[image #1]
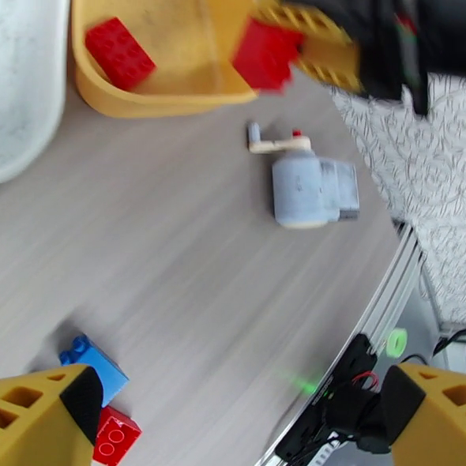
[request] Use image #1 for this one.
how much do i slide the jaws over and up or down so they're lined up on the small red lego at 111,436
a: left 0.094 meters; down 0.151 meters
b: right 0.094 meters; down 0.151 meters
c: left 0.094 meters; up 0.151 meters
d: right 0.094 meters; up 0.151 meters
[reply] a: left 0.094 meters; down 0.151 meters
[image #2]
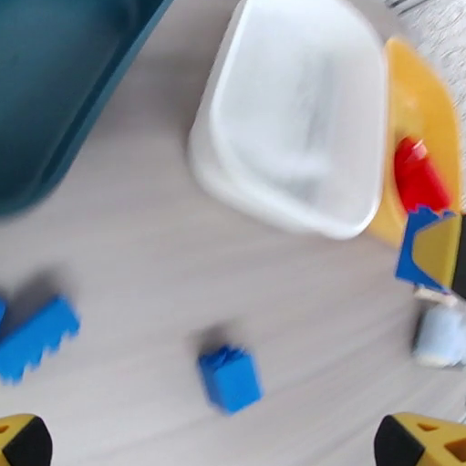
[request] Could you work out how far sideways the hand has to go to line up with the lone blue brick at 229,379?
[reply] right 0.020 meters
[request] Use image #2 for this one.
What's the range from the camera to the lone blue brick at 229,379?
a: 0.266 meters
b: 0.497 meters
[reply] a: 0.266 meters
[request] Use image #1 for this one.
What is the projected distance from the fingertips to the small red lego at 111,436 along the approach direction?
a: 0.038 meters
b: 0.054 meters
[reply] b: 0.054 meters
